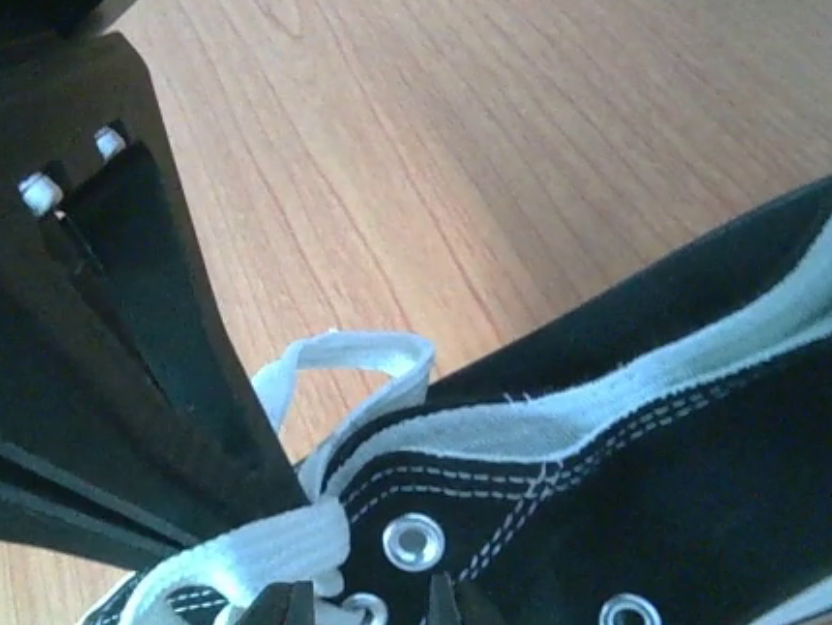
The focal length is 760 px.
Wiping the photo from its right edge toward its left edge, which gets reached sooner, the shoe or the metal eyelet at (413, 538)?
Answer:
the shoe
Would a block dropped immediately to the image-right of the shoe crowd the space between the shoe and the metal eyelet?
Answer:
no
